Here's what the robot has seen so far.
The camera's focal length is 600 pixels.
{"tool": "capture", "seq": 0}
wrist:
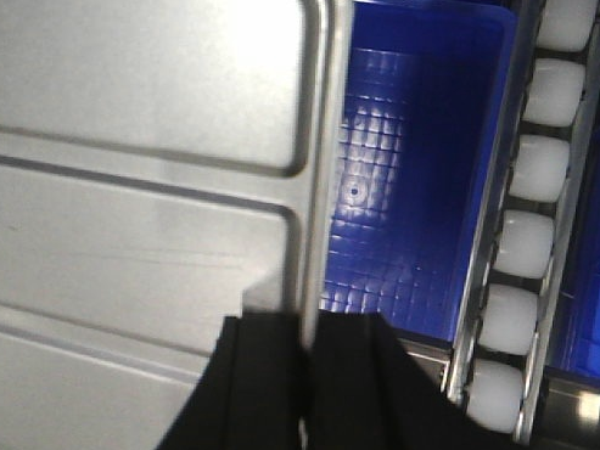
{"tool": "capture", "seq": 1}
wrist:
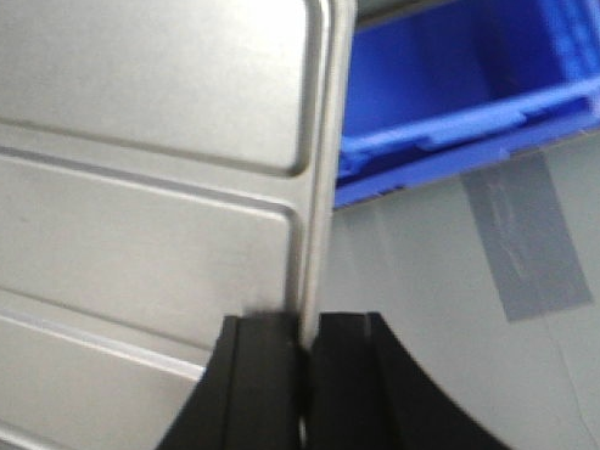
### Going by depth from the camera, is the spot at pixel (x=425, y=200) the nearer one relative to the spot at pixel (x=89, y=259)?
No

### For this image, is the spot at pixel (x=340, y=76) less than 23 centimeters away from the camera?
Yes

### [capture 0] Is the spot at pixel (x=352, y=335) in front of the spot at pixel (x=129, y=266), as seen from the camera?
Yes

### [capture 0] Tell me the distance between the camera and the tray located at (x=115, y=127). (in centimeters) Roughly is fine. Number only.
14

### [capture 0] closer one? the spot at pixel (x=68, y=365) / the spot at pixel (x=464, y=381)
spot at pixel (x=68, y=365)

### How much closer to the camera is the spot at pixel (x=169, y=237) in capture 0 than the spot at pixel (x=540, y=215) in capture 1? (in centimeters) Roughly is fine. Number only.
85

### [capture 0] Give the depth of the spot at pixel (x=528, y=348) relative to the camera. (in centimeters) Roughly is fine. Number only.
29

